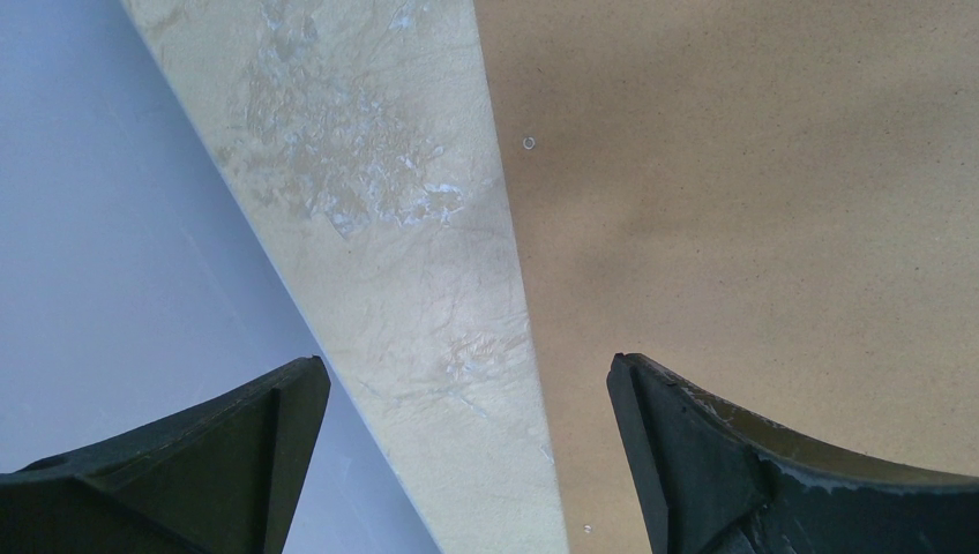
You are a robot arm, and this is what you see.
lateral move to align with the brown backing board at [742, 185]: 95 millimeters right
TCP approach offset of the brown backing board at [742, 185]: 61 millimeters
